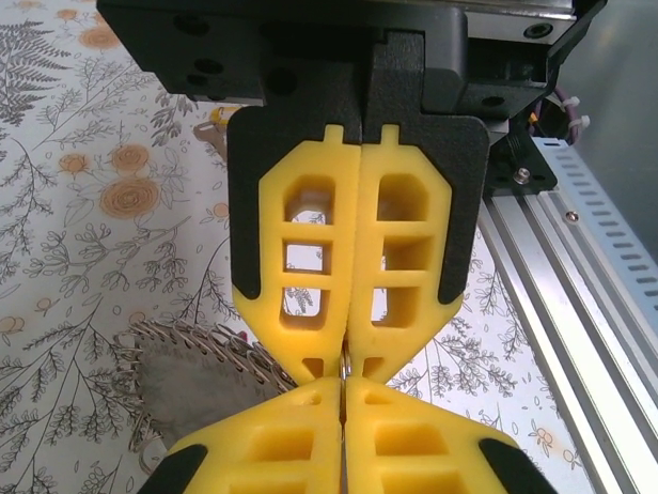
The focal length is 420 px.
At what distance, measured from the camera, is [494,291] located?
28.5 centimetres

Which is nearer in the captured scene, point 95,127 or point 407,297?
point 407,297

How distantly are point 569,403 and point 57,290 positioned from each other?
0.31 metres

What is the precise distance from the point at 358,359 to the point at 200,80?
0.254 feet

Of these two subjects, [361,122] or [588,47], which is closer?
[361,122]

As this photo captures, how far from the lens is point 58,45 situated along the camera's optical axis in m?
0.39

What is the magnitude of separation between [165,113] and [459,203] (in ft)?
1.09

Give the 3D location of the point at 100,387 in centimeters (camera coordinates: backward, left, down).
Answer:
(-22.1, 12.1, 7.5)

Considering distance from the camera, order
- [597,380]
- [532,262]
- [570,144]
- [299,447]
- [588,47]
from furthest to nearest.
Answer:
[588,47] > [570,144] > [532,262] > [597,380] > [299,447]

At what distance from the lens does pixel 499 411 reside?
237mm

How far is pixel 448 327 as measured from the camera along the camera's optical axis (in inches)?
10.41

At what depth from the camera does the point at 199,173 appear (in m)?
0.32

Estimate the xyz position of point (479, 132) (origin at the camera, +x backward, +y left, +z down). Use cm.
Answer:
(-8.1, -3.0, -2.3)

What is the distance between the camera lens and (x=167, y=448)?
0.21 metres

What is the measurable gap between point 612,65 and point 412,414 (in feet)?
1.93

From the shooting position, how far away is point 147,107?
0.35 m

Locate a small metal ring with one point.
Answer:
[345,364]

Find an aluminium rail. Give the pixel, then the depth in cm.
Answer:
(588, 276), 30.1 cm

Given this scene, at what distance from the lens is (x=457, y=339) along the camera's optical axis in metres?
0.26
